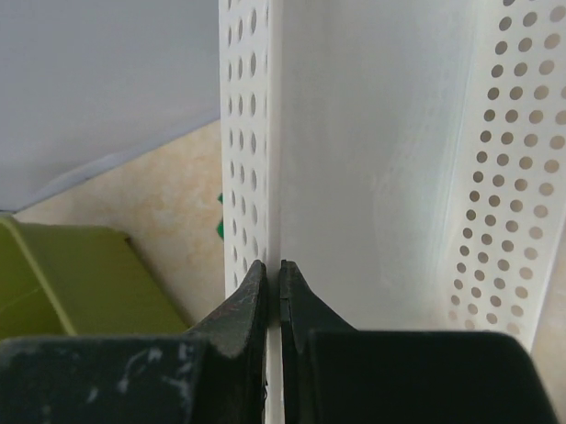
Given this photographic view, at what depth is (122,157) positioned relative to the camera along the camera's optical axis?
57.2 cm

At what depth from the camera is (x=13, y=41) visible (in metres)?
0.299

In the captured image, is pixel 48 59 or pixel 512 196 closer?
pixel 512 196

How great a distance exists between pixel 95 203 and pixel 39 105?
239 millimetres

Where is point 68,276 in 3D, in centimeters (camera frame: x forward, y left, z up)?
(41.3, 24.7, -7.5)

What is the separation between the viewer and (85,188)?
2.059 ft

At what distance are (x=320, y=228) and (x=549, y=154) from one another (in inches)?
5.66

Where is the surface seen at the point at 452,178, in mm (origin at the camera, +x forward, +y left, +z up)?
(248, -118, 23)

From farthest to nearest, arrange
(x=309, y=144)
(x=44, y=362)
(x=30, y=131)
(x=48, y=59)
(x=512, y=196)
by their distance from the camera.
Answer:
(x=30, y=131), (x=48, y=59), (x=512, y=196), (x=309, y=144), (x=44, y=362)

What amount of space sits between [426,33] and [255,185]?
15.7 cm

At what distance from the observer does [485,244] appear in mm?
242

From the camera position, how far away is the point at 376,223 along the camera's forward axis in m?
0.245

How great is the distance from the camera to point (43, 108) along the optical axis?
0.414 metres

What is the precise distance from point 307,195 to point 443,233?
116mm

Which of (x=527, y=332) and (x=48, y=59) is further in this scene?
(x=48, y=59)

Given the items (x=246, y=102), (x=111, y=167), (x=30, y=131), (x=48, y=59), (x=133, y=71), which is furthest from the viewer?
(x=111, y=167)

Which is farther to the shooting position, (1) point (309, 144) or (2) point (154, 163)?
(2) point (154, 163)

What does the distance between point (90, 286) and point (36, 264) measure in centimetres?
6.1

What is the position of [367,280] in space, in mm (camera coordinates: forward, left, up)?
(249, -59, -48)

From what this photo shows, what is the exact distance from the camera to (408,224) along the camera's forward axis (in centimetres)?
25.4

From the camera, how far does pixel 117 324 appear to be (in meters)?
0.405

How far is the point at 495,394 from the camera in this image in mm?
30

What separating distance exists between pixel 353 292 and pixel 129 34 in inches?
11.20
